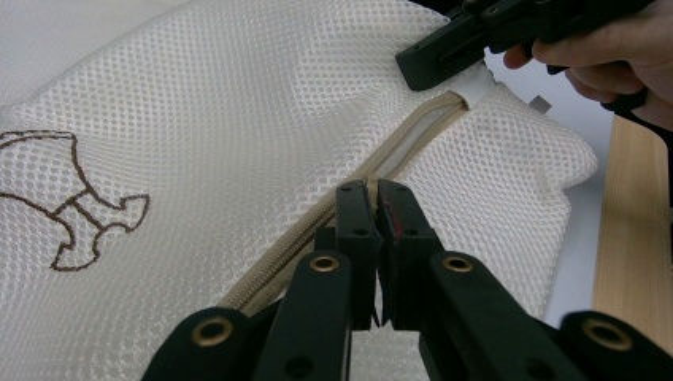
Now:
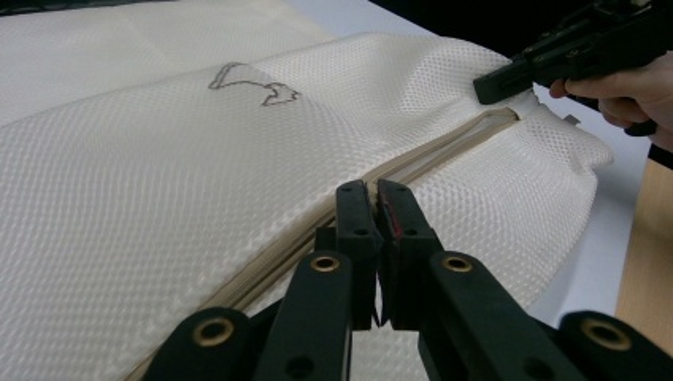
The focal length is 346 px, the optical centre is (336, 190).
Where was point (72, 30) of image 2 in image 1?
out of view
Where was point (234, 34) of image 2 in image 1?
[69, 27]
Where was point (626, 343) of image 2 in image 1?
on the gripper
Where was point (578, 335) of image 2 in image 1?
on the gripper
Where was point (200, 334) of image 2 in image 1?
on the gripper
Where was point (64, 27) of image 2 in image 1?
out of view
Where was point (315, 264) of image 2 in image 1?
on the gripper
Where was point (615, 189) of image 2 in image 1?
hidden
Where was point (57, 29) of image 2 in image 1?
out of view
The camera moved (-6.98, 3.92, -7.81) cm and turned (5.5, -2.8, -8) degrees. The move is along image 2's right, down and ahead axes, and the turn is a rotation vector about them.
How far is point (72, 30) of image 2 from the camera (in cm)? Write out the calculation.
In image 1: out of view, so can't triangulate
Estimated depth ≈ 31.6 cm
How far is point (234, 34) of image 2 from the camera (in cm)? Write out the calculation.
In image 1: (69, 27)
Lens distortion: small
Without the rotation = (69, 27) rotated by (-5.5, 2.8, 8) degrees = (126, 39)
Shift in x = 126 − 234 = -108 px
Pixels from centre = 126 − 336 = -210 px
Depth = (focal length × move right − pixels from centre × move ahead) / shift = (346 × (-6.98) − (-210) × (-7.81)) / (-108) = (-2415.08 − 1640.1) / (-108) = -4055.18 / (-108) = 37.5 cm
